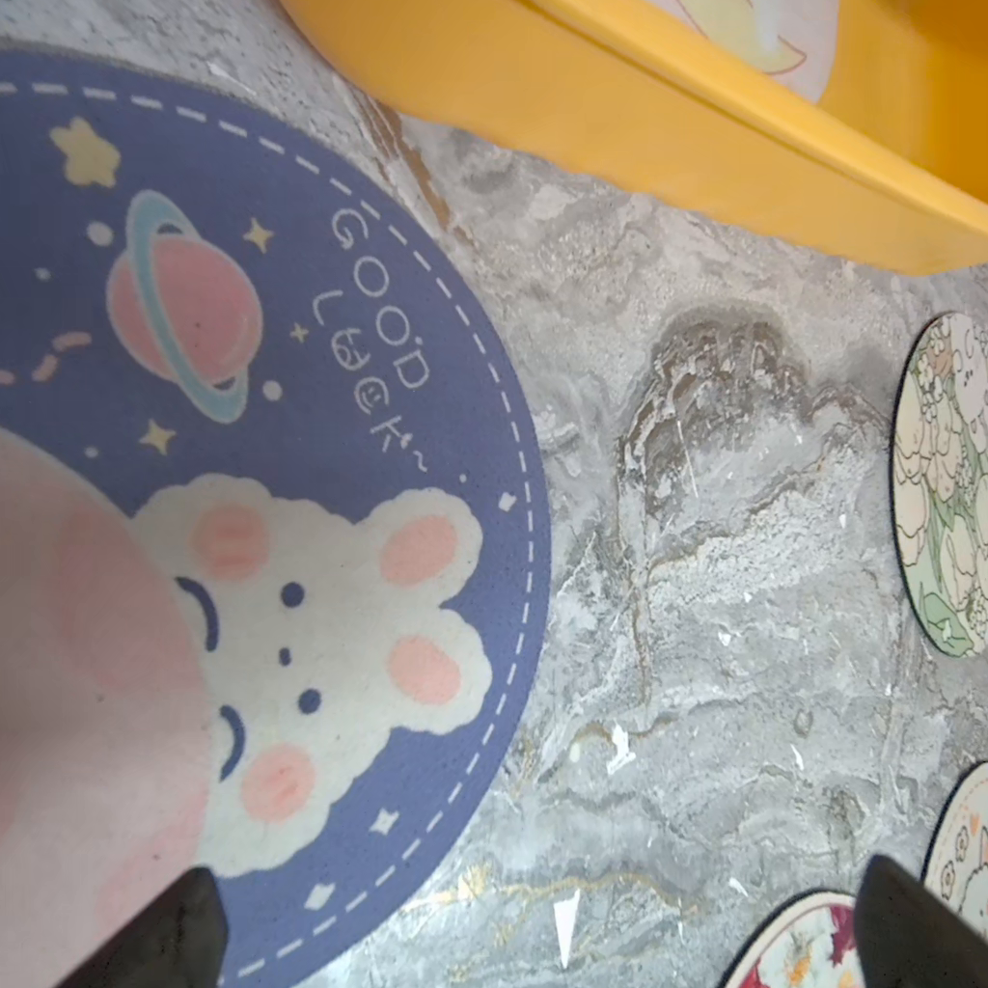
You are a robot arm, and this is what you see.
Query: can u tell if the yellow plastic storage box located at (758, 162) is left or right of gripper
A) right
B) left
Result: A)
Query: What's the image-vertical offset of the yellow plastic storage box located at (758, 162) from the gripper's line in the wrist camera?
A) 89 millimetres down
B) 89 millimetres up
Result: B)
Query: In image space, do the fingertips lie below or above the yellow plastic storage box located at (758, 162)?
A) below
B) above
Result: A)
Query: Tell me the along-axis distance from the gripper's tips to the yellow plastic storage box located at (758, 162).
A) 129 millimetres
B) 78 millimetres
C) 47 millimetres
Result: A)
